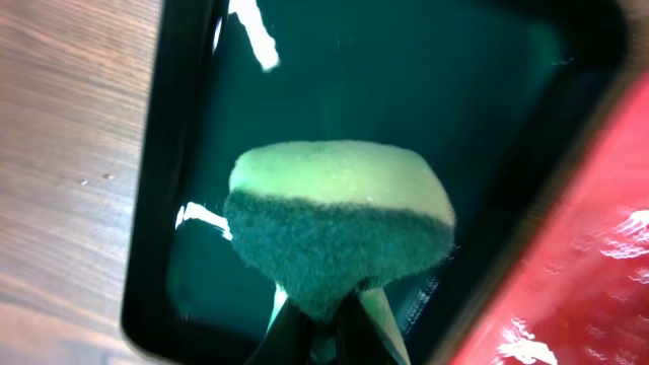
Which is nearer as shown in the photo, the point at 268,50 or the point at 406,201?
the point at 406,201

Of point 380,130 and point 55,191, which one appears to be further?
point 55,191

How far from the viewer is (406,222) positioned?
2.80 inches

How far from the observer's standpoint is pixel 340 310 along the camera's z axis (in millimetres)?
79

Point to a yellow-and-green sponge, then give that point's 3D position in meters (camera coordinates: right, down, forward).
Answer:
[340,219], at (0.003, 0.008, 0.070)

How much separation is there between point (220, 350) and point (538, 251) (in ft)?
0.729

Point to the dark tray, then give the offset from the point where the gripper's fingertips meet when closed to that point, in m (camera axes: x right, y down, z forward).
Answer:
[183, 91], offset (-0.074, -0.082, 0.079)

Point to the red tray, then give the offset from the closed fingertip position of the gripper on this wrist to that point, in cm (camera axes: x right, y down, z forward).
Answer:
(608, 252), offset (17.0, 0.8, 9.9)

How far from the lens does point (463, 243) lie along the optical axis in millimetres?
196

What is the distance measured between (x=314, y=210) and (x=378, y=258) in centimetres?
1.8

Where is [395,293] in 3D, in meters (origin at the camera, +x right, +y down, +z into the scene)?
(0.047, 0.073, 0.218)

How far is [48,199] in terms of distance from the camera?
0.229 m

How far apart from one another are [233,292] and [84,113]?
5.98 inches

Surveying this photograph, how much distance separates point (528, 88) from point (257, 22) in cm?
14.5

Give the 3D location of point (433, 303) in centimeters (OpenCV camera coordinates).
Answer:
(6.9, 7.6, 20.8)

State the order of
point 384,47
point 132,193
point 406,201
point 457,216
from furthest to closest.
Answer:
point 132,193
point 457,216
point 384,47
point 406,201

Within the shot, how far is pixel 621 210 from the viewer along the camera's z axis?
7.26 inches

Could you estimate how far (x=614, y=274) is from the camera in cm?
19.9

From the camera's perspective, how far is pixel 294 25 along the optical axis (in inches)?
6.71

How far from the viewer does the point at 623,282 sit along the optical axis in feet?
0.655
